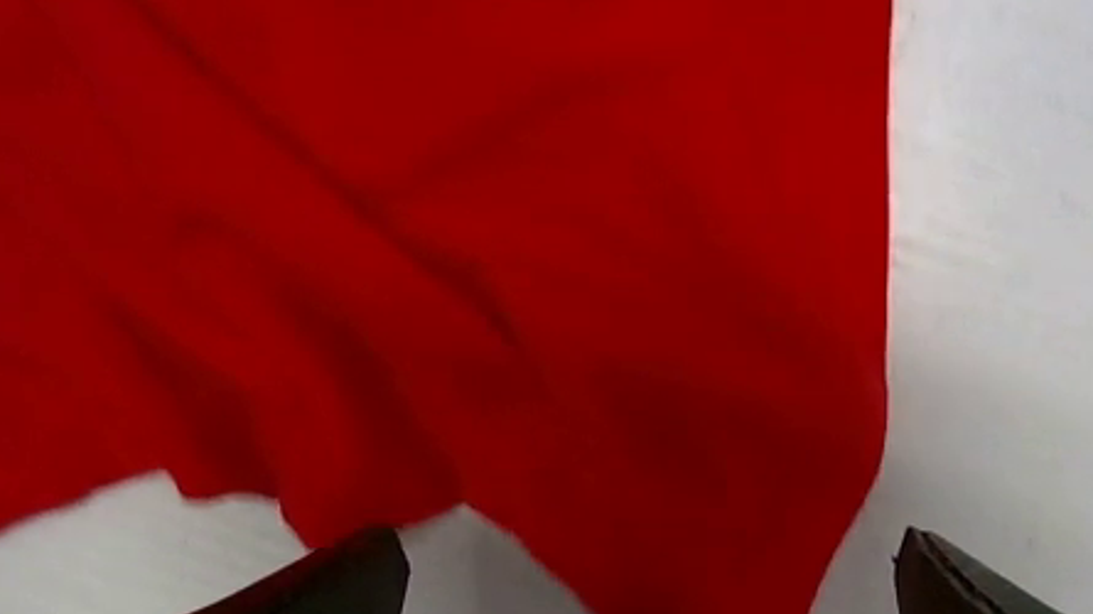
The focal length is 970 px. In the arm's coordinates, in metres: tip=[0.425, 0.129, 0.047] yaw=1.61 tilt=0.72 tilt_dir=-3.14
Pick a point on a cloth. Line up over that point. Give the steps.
Cloth: pixel (362, 182)
Where the gripper would land: (650, 506)
Error right in the image ≈ -0.050 m
Error up in the image ≈ 0.058 m
Image right, in the arm's axes = (cos(yaw), sin(yaw)) = (cos(1.61), sin(1.61)) = (-0.039, 0.999)
Image up, in the arm's axes = (-sin(yaw), cos(yaw)) = (-0.999, -0.039)
Move = error right × image right + error up × image up = -0.050 × (-0.039, 0.999) + 0.058 × (-0.999, -0.039) = (-0.056, -0.052) m
Goal = tip + move = (0.425, 0.129) + (-0.056, -0.052) = (0.369, 0.077) m
Distance to move = √((-0.056)² + (-0.052)²) = 0.076 m
Lined up before moving (within 0.02 m)? 0.076 ≥ 0.02, so no
